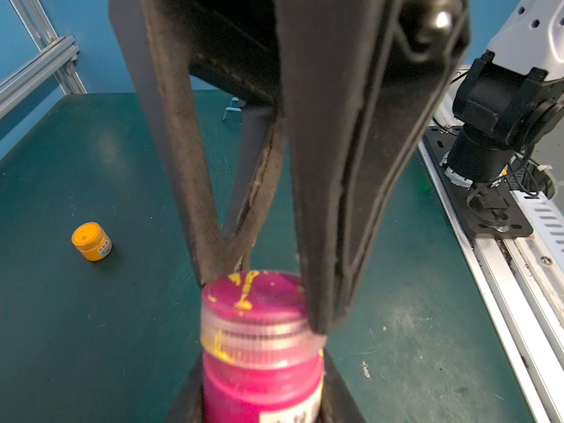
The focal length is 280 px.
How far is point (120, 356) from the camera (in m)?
0.274
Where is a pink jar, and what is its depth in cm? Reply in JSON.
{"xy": [262, 382], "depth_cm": 6.4}
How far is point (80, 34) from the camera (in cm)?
58.4
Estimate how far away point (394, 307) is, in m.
0.289
